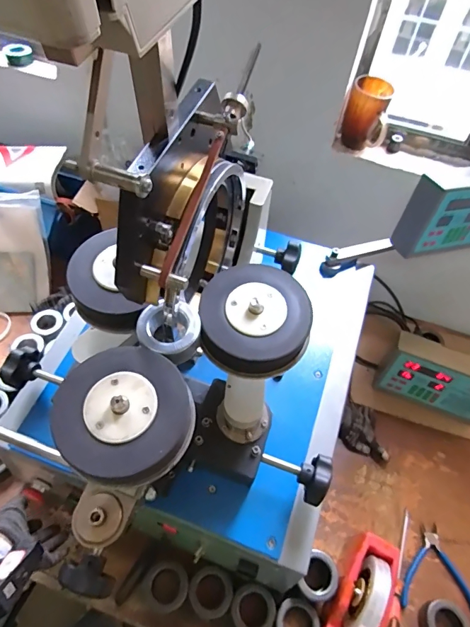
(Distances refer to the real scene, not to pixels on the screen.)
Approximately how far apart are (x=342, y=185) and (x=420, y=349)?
378 mm

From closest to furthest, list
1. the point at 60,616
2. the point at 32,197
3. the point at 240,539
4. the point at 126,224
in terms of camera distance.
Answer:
the point at 126,224, the point at 240,539, the point at 32,197, the point at 60,616

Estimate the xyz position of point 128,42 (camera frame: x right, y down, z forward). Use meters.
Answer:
(-0.050, -0.126, 0.186)

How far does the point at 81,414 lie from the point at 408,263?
2.648 ft

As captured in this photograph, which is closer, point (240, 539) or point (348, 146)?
point (240, 539)

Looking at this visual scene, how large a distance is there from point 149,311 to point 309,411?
0.332m

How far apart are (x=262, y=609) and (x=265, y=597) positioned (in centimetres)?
1.8

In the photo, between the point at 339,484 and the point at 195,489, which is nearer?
the point at 195,489

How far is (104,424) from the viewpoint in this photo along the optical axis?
0.383 metres

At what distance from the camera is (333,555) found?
700mm

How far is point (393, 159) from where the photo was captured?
86.1 cm

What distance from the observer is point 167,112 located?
13.95 inches

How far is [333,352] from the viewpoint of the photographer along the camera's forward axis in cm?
70.1

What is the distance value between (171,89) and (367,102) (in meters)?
0.548

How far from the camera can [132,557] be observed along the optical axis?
0.660m

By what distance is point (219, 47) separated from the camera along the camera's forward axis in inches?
30.69

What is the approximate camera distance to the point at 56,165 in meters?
0.963

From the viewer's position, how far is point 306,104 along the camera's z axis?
81.9 centimetres

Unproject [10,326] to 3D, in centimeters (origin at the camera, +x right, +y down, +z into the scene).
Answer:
(-50.7, 3.0, 90.1)

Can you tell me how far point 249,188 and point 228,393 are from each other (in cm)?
31.1

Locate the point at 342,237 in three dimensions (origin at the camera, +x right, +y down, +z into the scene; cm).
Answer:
(23.4, -16.5, 86.6)

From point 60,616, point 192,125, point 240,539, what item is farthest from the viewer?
point 60,616

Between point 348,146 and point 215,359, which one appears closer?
point 215,359
